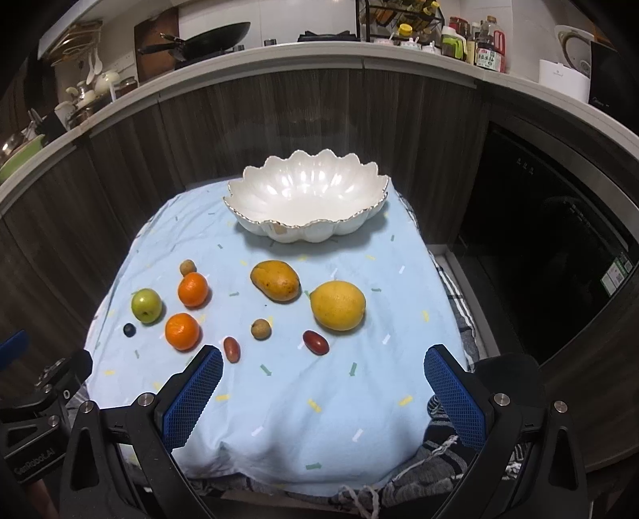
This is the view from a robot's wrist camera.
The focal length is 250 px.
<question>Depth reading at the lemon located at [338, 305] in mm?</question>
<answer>250mm.</answer>
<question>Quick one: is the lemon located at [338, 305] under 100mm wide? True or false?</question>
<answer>True.</answer>
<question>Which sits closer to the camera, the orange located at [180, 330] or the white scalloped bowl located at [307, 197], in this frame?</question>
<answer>The orange.</answer>
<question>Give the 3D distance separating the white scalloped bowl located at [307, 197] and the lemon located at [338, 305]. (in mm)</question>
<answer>301mm.</answer>
